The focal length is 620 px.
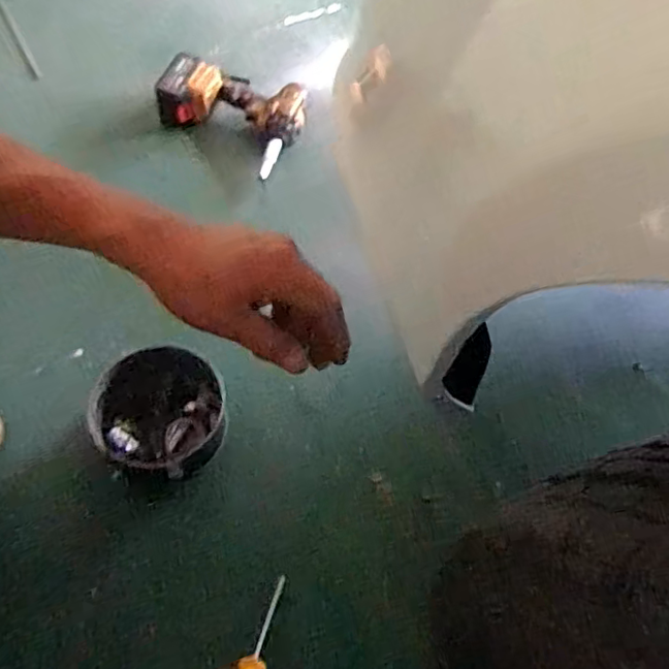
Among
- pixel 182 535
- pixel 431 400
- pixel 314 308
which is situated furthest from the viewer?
pixel 431 400

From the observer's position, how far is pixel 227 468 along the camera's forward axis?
2.654 feet

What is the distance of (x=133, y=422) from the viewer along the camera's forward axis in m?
0.791

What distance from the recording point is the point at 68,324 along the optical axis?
884mm

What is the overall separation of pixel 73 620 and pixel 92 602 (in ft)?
0.084

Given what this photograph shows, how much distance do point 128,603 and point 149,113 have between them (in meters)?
0.897

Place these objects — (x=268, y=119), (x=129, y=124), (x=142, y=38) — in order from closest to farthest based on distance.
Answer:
(x=268, y=119)
(x=129, y=124)
(x=142, y=38)

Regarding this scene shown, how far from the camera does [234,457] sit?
0.814 m

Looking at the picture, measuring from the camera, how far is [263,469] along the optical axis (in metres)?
0.800

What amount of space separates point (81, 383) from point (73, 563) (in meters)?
0.240

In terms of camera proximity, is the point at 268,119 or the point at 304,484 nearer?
the point at 304,484

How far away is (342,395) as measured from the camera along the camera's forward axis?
0.866 meters

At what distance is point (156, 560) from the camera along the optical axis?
2.427 ft

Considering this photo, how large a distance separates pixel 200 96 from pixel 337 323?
0.819 meters

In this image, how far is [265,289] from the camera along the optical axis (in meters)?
0.378

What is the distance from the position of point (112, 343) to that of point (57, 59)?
3.044 ft

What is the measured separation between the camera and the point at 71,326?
885 mm

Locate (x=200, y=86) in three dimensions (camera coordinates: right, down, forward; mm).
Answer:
(-230, -427, 1075)

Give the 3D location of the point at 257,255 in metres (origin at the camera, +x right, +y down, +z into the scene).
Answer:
(-0.046, -0.047, 0.373)

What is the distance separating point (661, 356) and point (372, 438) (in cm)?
37.5

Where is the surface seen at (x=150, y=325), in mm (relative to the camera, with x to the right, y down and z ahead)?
(-268, -13, 910)

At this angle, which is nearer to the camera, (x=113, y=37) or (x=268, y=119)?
(x=268, y=119)
